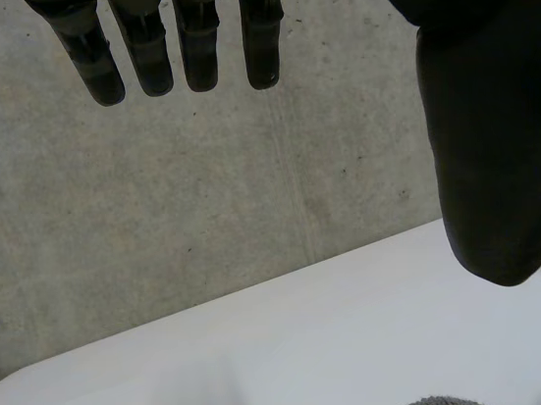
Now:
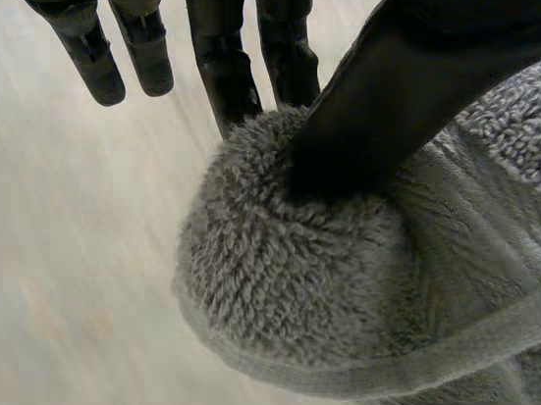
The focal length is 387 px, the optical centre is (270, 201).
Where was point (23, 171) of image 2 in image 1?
out of view
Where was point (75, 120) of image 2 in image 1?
out of view
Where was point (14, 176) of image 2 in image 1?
out of view
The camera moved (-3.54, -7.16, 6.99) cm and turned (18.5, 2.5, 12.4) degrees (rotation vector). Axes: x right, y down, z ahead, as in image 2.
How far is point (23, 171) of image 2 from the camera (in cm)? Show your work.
Match in image 1: out of view, so can't triangulate
Depth ≈ 53.3 cm
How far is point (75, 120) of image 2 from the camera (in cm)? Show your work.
Match in image 1: out of view, so can't triangulate
Depth ≈ 56.5 cm
